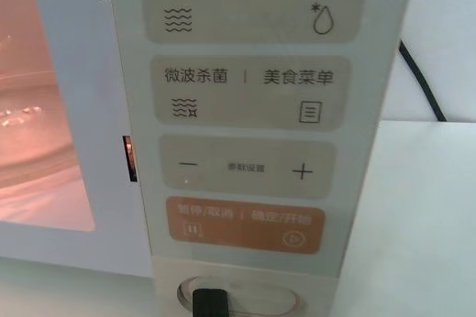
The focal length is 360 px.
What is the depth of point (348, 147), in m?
0.113
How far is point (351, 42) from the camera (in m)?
0.096
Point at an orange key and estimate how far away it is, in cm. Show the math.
Location: (246, 224)
Edges: (167, 218), (323, 231)
Size in the image = √((323 - 167)² + (231 - 218)²) = 157 px
True size ≈ 6.0 cm
Depth = focal length × true size / size in the image = 360 × 6.0 / 157 = 13.8 cm
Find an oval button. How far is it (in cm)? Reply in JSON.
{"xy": [265, 300], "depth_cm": 16.1}
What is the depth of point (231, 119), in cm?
11.6
